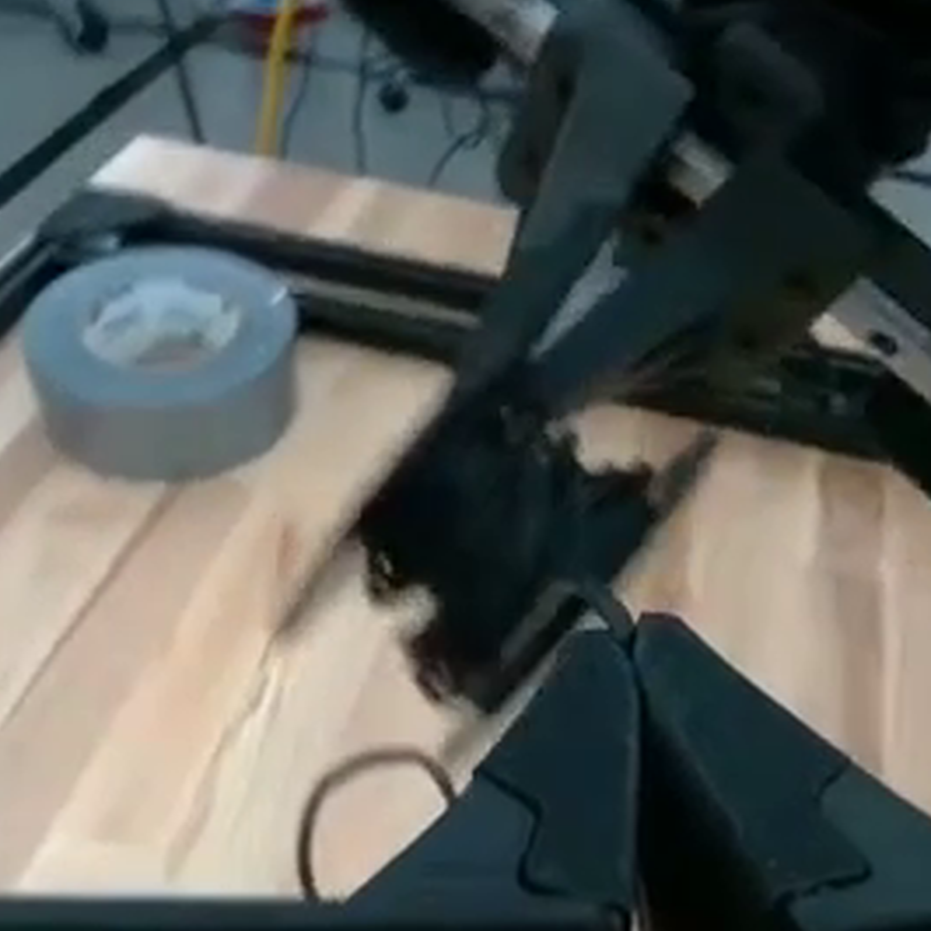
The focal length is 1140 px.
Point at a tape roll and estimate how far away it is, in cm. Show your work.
Position in the image: (162, 330)
Edge pixels: (29, 362), (292, 362)
Span in the image = 292 − 29 = 263 px
Physical span ≈ 12.4 cm
Distance = focal length × physical span / span in the image = 1140 × 12.4 / 263 = 53.7 cm
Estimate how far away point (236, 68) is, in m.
2.581
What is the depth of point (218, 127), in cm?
236.0
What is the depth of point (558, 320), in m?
0.204
